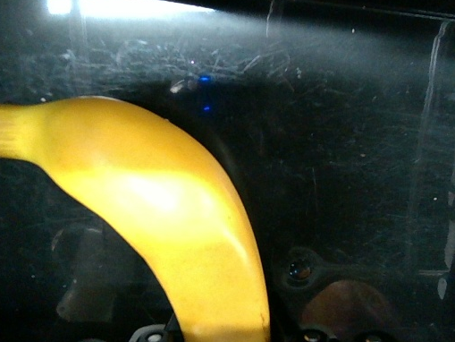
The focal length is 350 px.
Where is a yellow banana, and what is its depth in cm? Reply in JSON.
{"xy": [118, 157], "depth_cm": 9.8}
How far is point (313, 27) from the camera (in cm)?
12.6
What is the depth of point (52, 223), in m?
0.141
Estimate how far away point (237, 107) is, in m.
0.133
